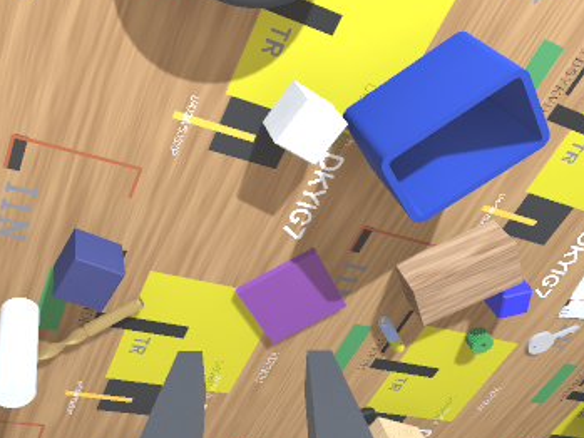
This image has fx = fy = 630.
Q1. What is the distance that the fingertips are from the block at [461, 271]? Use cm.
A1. 41.3 centimetres, roughly.

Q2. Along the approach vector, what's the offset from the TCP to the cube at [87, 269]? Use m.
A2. Estimated 0.228 metres.

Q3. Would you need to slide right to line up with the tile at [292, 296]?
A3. Yes.

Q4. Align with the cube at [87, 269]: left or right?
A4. Hmm, left.

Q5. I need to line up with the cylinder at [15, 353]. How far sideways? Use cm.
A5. About 14.9 centimetres to the left, I think.

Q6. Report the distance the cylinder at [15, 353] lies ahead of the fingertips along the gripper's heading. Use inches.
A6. Still 7.5 inches.

